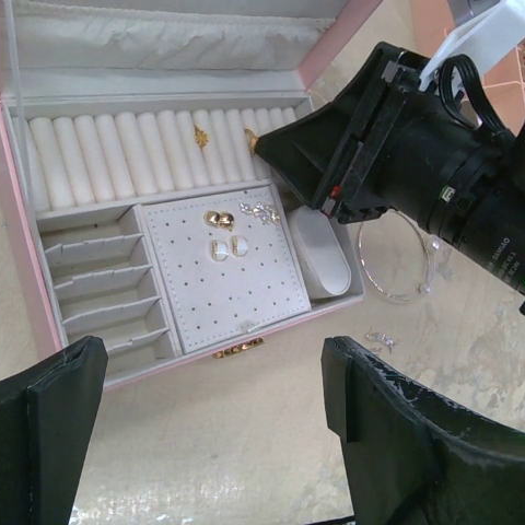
Q: In 3D, how far are the fingertips from the box at 84,57? Reply in plain English.
A: Approximately 20.5 cm.
